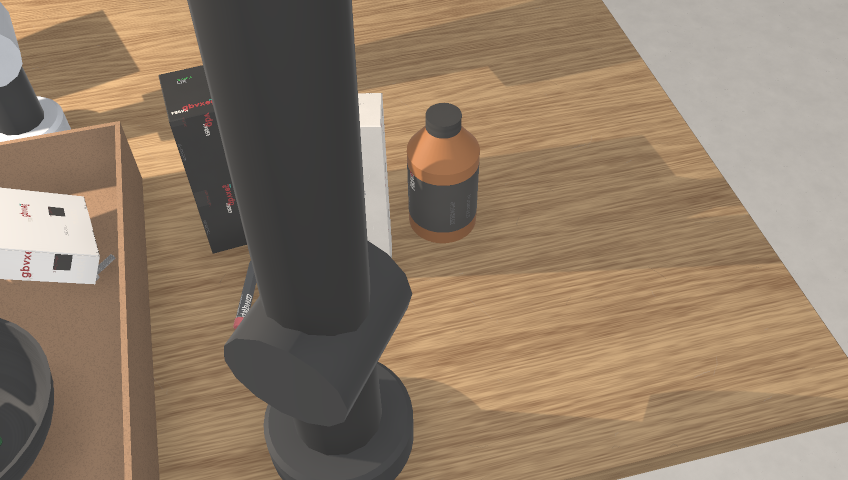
distance between the bottle at x=443, y=176 and the pencil at x=246, y=296 = 0.198 m
pixel x=20, y=350 z-depth = 0.617 m
est. distance pixel x=20, y=350 to pixel x=631, y=50 = 0.696 m
pixel x=9, y=453 camera distance = 0.604 m
